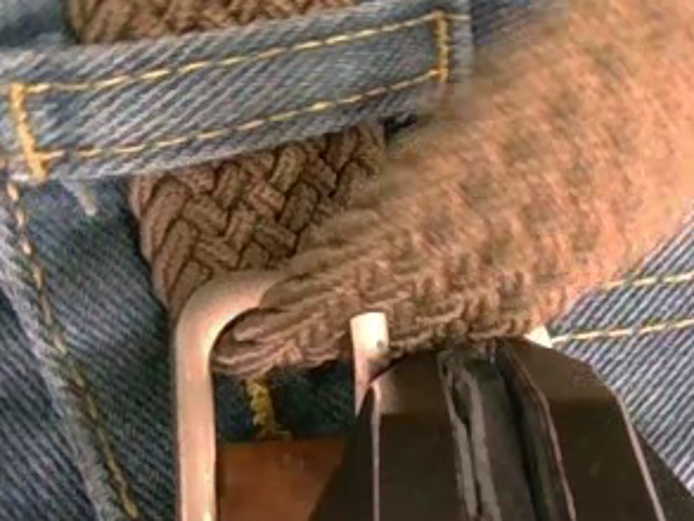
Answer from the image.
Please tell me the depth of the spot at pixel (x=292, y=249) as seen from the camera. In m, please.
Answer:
About 0.10 metres
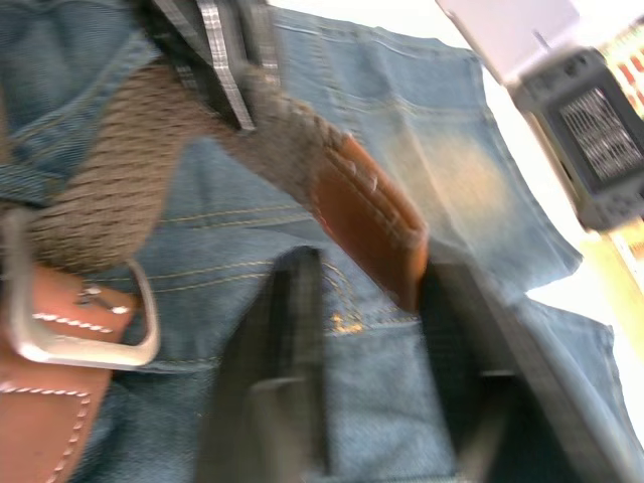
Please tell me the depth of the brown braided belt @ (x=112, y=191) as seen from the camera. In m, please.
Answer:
About 0.11 metres
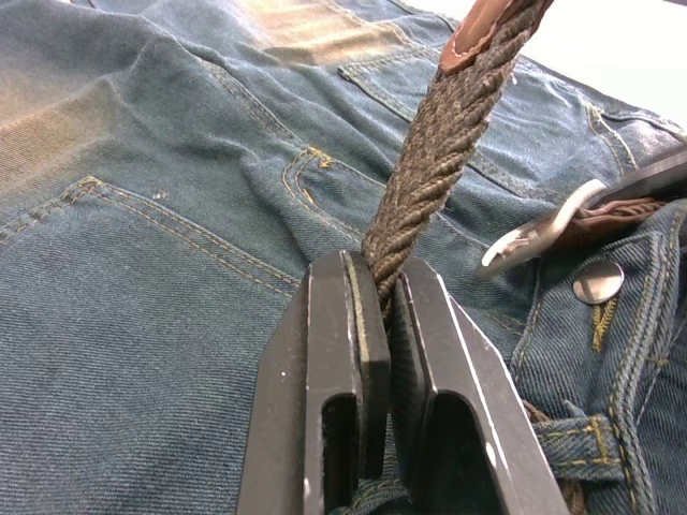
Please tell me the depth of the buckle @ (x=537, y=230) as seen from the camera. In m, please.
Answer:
About 0.15 metres
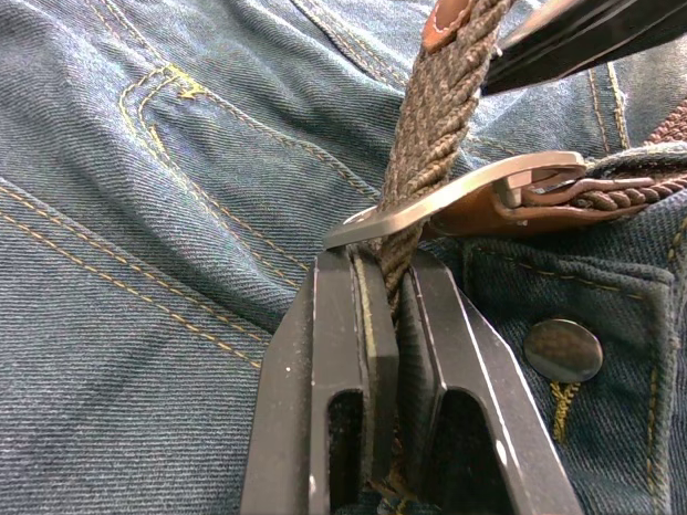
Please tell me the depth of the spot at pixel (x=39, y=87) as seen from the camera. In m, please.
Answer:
About 0.13 metres
